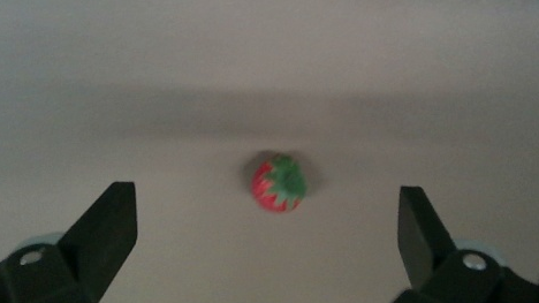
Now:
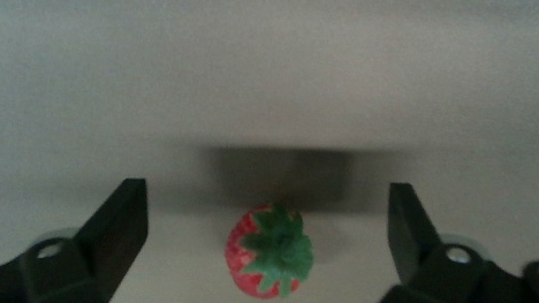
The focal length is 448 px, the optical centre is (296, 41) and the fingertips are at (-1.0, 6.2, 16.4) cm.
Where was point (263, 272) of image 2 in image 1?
[276, 194]
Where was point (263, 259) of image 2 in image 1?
[277, 185]
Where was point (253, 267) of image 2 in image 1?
[270, 190]
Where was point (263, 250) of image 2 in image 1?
[276, 180]
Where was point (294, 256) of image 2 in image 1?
[295, 184]
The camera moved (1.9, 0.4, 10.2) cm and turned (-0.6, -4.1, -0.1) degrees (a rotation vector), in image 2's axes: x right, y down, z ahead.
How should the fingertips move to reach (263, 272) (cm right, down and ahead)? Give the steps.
Match in image 1: (276, 194)
Lens distortion: small
Without the rotation = (276, 194) rotated by (0.6, 4.1, 0.1) degrees = (308, 189)
Shift in y = 189 − 272 = -83 px
Pixels from centre = 189 − 41 = 148 px
Depth = (focal length × move down − pixels from centre × move ahead) / shift = (448 × 0.4 − 148 × 10.2) / (-83) = (179.2 − 1509.6) / (-83) = -1330.4 / (-83) = 16.0 cm
Right of the camera = (x − centre x) × depth / focal length = (263 − 296) × 16.0 / 448 = -1.2 cm
Down from the camera = (y − centre y) × depth / focal length = (272 − 41) × 16.0 / 448 = 8.2 cm
From the fingertips = (right, down, depth) − fingertips = (-1.2, 8.2, 16.0) − (-1.0, 6.2, 16.4) = (-0.2, 2.0, -0.4) cm
Between the fingers? no
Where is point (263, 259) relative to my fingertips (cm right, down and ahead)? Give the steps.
Match in image 1: (277, 185)
Lens distortion: small
Without the rotation = (277, 185) rotated by (0.6, 4.1, 0.1) degrees = (309, 180)
Shift in y = 180 − 259 = -79 px
Pixels from centre = 180 − 41 = 139 px
Depth = (focal length × move down − pixels from centre × move ahead) / shift = (448 × 0.4 − 139 × 10.2) / (-79) = (179.2 − 1417.8) / (-79) = -1238.6 / (-79) = 15.7 cm
Right of the camera = (x − centre x) × depth / focal length = (263 − 296) × 15.7 / 448 = -1.2 cm
Down from the camera = (y − centre y) × depth / focal length = (259 − 41) × 15.7 / 448 = 7.6 cm
From the fingertips = (right, down, depth) − fingertips = (-1.2, 7.6, 15.7) − (-1.0, 6.2, 16.4) = (-0.2, 1.4, -0.7) cm
Between the fingers? maybe
